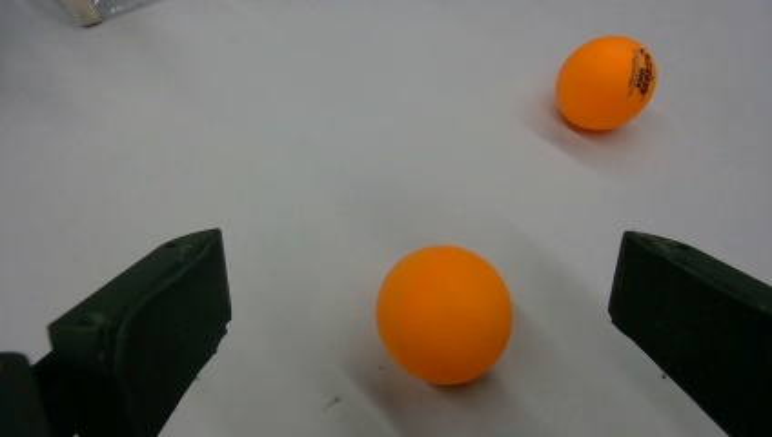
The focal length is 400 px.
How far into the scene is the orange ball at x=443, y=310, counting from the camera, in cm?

10.2 centimeters

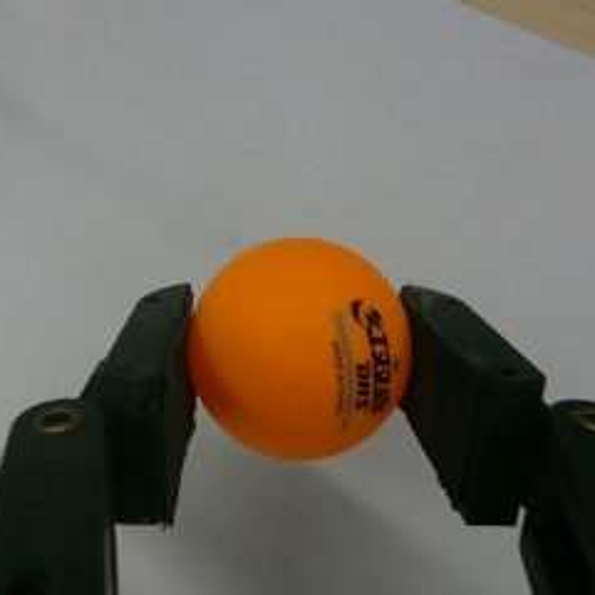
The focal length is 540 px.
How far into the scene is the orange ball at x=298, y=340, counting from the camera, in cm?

7.4 centimeters

